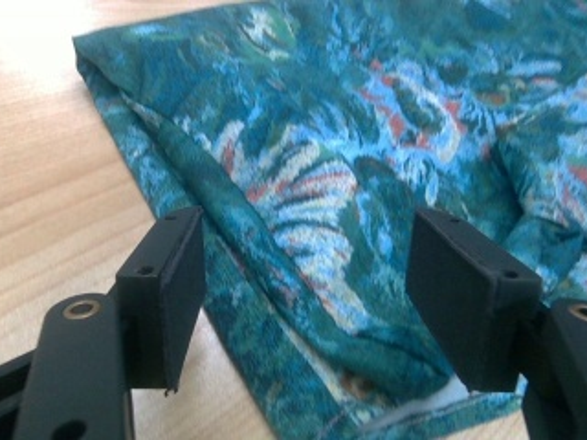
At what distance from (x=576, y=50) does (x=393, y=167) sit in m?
0.186

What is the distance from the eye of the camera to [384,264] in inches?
5.83

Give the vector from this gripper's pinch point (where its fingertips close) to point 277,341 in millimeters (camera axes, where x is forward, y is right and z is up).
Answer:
(7, -9, -31)

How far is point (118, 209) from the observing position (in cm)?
14.0

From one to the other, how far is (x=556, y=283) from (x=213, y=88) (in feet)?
0.478

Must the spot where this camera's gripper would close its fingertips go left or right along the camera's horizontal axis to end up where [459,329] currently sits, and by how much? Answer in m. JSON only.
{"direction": "right", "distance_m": 0.030}

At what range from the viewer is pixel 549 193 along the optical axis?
161 mm

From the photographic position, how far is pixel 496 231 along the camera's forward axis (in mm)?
171

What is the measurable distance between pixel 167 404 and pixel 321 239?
0.071 metres

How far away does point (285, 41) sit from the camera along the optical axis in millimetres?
198

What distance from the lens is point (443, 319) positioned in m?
0.087

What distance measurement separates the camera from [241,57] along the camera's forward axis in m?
0.168

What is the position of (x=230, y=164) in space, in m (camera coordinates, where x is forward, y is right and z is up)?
(0.146, -0.024, 0.021)

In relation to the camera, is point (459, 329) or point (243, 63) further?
point (243, 63)

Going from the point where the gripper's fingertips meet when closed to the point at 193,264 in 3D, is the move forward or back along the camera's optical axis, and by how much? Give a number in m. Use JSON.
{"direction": "back", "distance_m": 0.022}

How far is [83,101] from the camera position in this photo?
0.539 feet

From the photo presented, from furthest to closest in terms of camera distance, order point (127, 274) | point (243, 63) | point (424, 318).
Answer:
point (243, 63) → point (424, 318) → point (127, 274)

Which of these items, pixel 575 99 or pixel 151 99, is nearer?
pixel 151 99

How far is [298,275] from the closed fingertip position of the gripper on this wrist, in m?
0.023

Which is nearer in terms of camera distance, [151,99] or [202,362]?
[202,362]

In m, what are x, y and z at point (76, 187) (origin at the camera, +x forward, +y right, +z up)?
(0.141, -0.080, 0.012)

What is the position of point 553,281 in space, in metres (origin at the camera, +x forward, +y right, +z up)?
(0.148, 0.093, -0.022)

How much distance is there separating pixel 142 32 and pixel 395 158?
4.69 inches

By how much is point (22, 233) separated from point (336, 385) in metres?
0.112

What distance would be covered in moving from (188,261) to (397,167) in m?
0.117

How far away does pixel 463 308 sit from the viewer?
8.0 centimetres

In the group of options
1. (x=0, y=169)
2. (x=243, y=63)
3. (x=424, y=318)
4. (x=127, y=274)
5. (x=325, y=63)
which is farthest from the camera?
(x=325, y=63)
